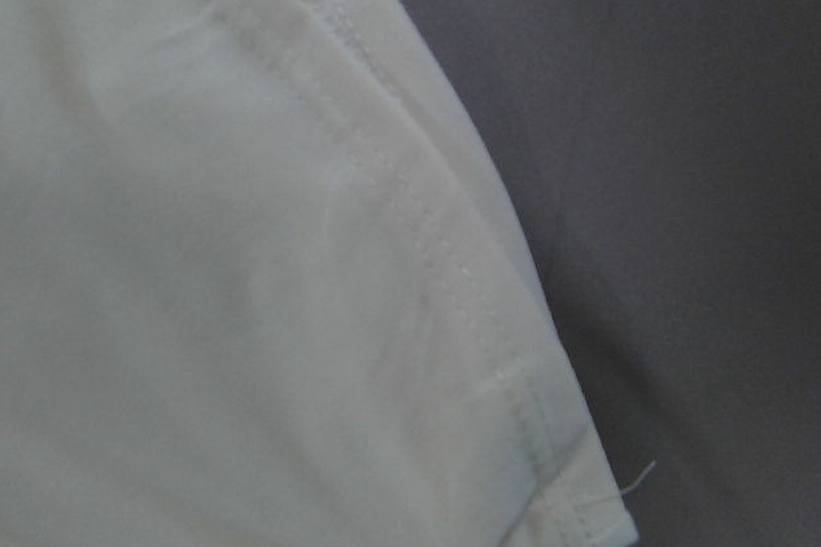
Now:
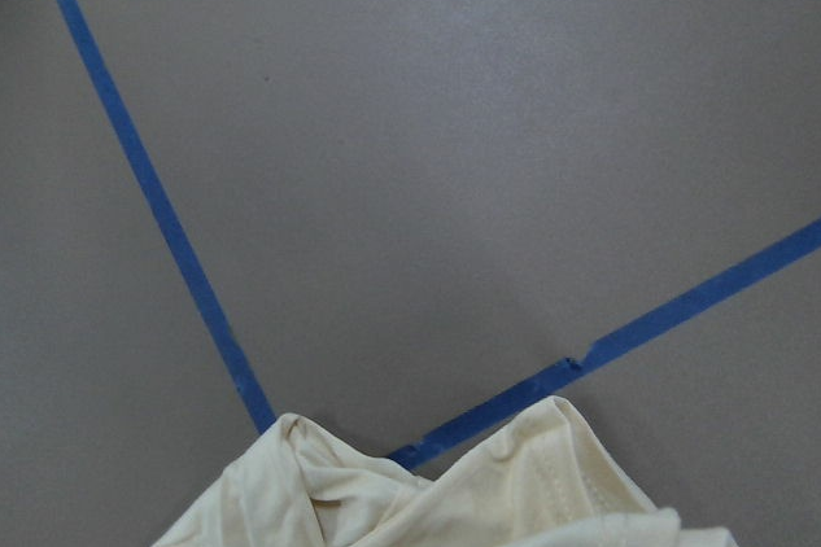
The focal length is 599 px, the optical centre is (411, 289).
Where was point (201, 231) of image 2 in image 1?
out of view
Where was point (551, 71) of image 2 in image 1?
out of view
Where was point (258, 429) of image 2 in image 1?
out of view
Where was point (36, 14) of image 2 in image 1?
out of view
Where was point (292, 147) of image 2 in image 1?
out of view
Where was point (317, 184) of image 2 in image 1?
out of view
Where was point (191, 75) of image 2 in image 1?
out of view
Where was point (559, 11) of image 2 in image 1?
out of view
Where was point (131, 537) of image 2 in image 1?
out of view
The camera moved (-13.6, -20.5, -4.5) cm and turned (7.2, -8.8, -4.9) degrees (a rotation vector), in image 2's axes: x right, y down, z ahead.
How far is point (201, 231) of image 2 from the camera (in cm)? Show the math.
Same point in image 1: out of view, so can't triangulate
Depth ≈ 28.2 cm
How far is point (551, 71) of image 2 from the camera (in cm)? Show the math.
Same point in image 1: out of view, so can't triangulate
Depth ≈ 26.6 cm
